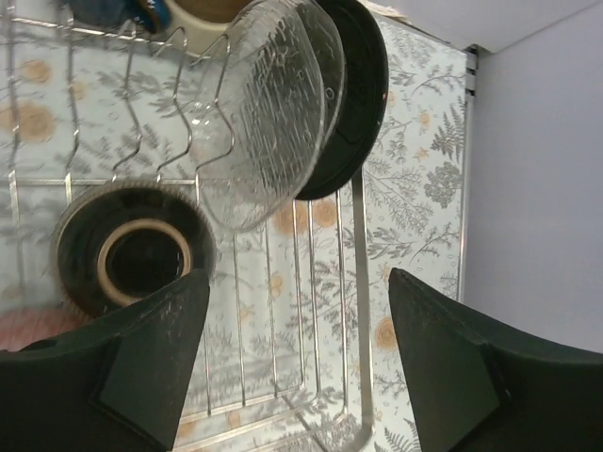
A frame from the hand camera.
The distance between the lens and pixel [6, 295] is 10.2in.
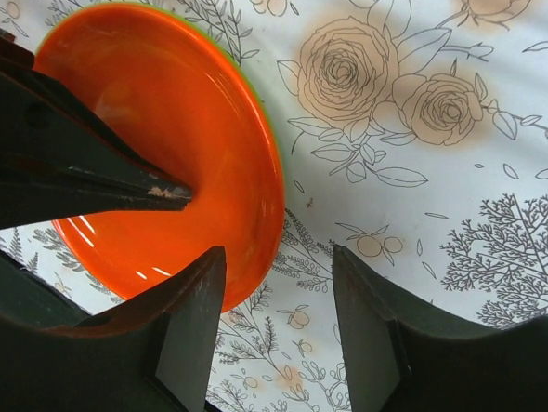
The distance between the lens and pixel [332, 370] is 8.1in.
